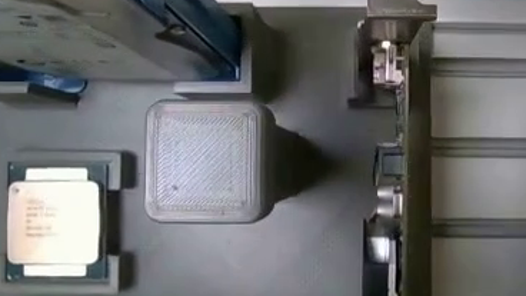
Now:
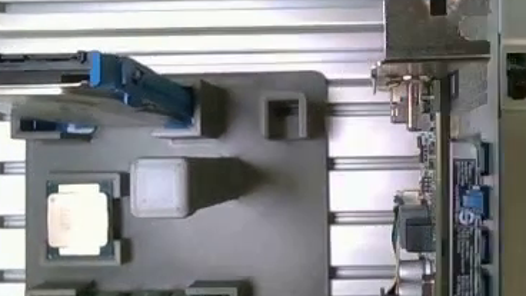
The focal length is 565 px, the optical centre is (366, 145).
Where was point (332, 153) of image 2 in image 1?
[437, 132]
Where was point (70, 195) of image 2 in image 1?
[44, 184]
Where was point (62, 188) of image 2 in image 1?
[31, 173]
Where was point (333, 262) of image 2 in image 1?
[435, 294]
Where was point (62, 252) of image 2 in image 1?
[28, 271]
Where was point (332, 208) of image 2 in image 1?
[434, 213]
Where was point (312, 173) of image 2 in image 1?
[410, 160]
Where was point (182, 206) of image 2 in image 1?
[251, 201]
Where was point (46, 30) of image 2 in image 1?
out of view
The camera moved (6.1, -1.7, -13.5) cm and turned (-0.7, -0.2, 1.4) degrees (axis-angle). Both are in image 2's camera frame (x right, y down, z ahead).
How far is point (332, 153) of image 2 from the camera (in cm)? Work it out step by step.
Match in image 1: (437, 132)
Lens distortion: small
With the camera's turn undone = (437, 132) rotated by (0.7, 0.2, -1.4) degrees = (439, 123)
Disparity in x = 439 - 332 = 107 px
Pixels from centre = 439 - 366 = 73 px
Depth = (focal length * move right - pixels from centre * move ahead) / disparity = (565 * 6.1 - 73 * (-13.5)) / 107 = (3446.5 - (-985.5)) / 107 = 4432 / 107 = 41.4 cm
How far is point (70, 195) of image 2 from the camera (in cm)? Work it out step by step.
Match in image 1: (44, 184)
Lens distortion: small
With the camera's turn undone = (44, 184) rotated by (0.7, 0.2, -1.4) degrees = (48, 185)
Disparity in x = 48 - 70 = -22 px
Pixels from centre = 48 - 366 = -318 px
Depth = (focal length * move right - pixels from centre * move ahead) / disparity = (565 * 6.1 - (-318) * (-13.5)) / (-22) = (3446.5 - 4293) / (-22) = -846.5 / (-22) = 38.5 cm
